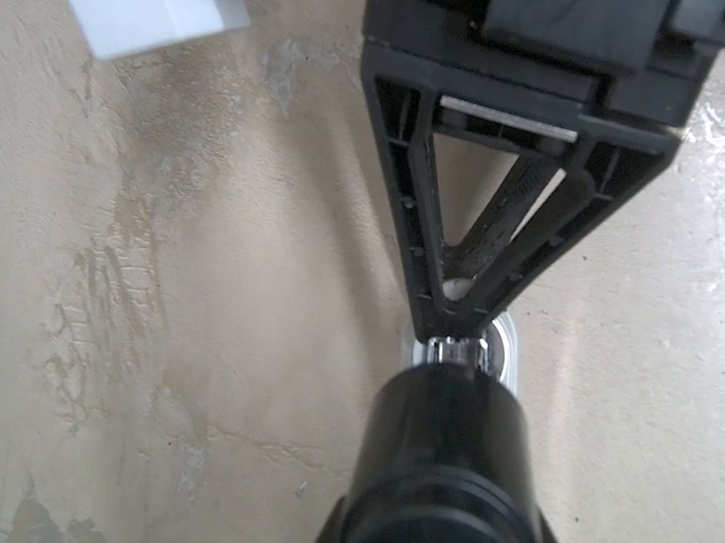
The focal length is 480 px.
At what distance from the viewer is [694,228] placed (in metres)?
0.156

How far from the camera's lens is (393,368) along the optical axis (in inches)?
7.37

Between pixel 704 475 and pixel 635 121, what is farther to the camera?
pixel 704 475

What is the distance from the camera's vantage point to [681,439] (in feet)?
0.508

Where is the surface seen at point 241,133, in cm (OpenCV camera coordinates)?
(-5.0, -5.6, 21.2)

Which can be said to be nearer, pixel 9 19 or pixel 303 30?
pixel 303 30

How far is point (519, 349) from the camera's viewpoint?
0.173m

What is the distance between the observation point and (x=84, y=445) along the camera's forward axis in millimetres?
227

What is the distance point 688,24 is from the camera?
63 millimetres

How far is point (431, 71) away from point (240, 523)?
0.183 metres

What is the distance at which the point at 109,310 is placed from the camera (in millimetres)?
227

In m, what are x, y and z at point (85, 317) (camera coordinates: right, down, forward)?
(-0.118, 0.018, 0.230)

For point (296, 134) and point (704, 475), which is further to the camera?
point (296, 134)

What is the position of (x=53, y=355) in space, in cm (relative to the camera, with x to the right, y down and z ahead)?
(-13.2, 3.4, 23.4)

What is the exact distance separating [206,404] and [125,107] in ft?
0.421

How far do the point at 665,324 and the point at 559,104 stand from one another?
0.371 feet

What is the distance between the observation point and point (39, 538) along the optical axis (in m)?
0.231

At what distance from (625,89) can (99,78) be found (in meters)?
0.232

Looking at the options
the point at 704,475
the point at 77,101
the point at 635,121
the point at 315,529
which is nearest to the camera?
the point at 635,121

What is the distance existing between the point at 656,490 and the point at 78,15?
0.210 m

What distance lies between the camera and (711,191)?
155 millimetres

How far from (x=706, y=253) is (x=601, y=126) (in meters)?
0.106

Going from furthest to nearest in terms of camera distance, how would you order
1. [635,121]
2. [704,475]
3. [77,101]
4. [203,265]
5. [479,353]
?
[77,101] > [203,265] > [704,475] > [479,353] > [635,121]
